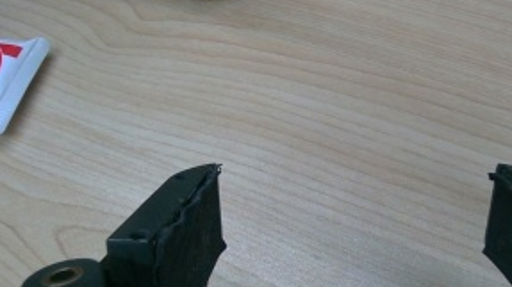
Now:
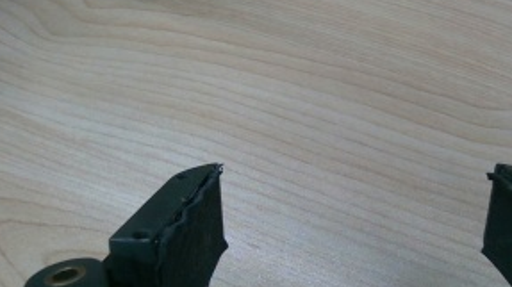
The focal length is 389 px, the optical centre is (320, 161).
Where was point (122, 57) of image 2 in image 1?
[176, 68]
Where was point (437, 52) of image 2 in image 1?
[491, 64]
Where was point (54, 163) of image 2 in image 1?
[114, 170]
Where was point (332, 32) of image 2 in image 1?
[383, 44]
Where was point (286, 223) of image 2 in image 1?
[347, 234]
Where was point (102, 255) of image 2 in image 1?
hidden
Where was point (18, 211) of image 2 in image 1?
[82, 217]
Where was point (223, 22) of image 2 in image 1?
[274, 34]
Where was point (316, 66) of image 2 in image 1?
[369, 78]
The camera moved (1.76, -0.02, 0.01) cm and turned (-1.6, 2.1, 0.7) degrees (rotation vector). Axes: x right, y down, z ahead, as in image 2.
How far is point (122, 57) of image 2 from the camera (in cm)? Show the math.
Same point in image 1: (176, 68)
Lens distortion: small
Corrected for the turn = (176, 68) rotated by (1.6, -2.1, -0.7) degrees = (157, 57)
Parallax in x = 157 − 122 = 35 px
Pixels from centre = 157 − 320 = -163 px
Depth = (focal length × move right − pixels from centre × move ahead) / parallax = (389 × 1.76 − (-163) × 0.01) / 35 = (684.64 − (-1.63)) / 35 = 686.27 / 35 = 19.6 cm
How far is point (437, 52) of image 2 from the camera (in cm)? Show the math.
Same point in image 1: (491, 64)
Lens distortion: small
Corrected for the turn = (491, 64) rotated by (1.6, -2.1, -0.7) degrees = (474, 52)
Parallax in x = 474 − 437 = 37 px
Pixels from centre = 474 − 320 = 154 px
Depth = (focal length × move right − pixels from centre × move ahead) / parallax = (389 × 1.76 − 154 × 0.01) / 37 = (684.64 − 1.54) / 37 = 683.1 / 37 = 18.5 cm
